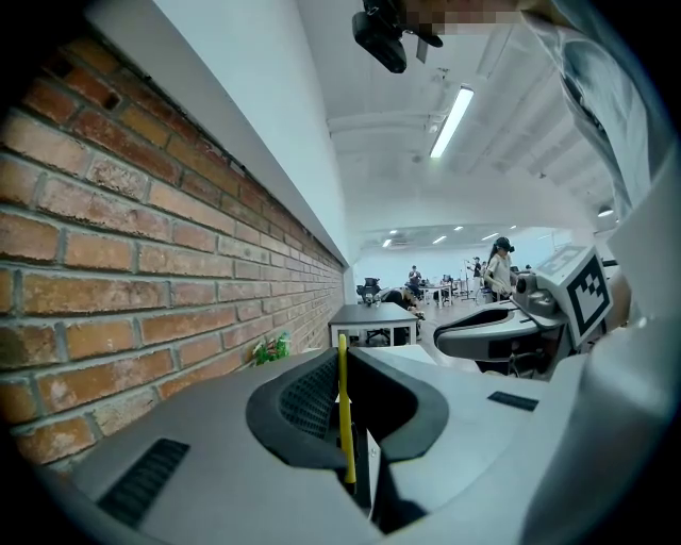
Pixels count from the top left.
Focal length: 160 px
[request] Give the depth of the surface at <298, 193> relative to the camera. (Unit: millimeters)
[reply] Roughly 562 millimeters.
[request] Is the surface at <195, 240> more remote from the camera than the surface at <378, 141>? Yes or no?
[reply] No.
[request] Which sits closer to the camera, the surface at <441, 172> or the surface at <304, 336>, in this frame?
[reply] The surface at <304, 336>.
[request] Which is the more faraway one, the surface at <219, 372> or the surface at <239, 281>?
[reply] The surface at <239, 281>.
